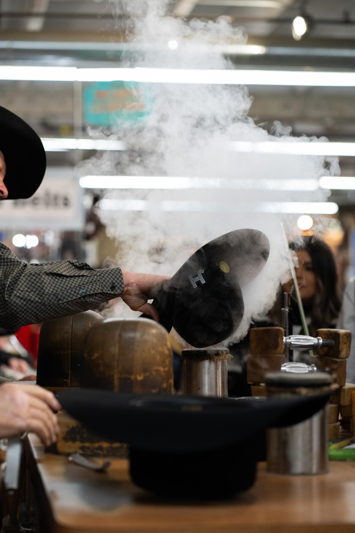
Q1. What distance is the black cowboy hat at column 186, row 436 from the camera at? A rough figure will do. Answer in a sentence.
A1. That's 1.3 m.

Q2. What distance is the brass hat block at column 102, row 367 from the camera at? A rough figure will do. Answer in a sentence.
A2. That's 1.6 m.

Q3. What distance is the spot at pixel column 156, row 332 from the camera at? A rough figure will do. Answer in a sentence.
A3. That's 1.6 m.

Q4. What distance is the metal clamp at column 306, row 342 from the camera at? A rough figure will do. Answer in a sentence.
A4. That's 1.8 m.

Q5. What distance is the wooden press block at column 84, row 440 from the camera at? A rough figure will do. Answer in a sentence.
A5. That's 1.6 m.

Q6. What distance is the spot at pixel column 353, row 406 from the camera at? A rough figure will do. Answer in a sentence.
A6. That's 1.8 m.

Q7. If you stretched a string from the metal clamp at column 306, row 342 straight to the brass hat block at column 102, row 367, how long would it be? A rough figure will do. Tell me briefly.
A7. About 0.5 m apart.

